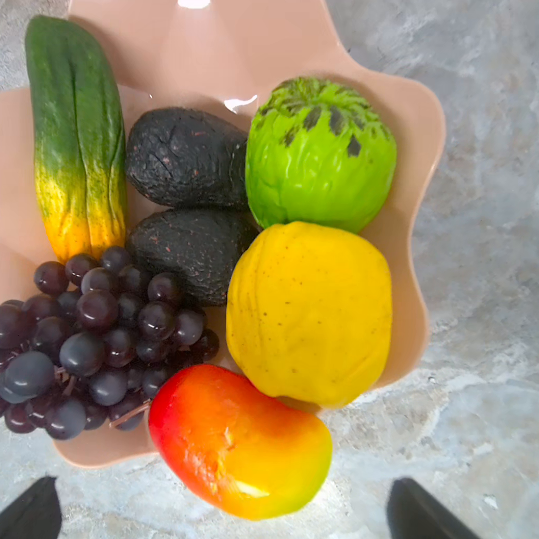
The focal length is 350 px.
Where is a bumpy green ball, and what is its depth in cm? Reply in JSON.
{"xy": [322, 147], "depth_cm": 13.5}
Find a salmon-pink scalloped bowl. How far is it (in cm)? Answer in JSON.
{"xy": [205, 52], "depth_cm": 20.2}
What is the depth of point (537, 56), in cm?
20.3
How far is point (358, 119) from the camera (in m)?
0.139
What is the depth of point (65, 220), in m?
0.190
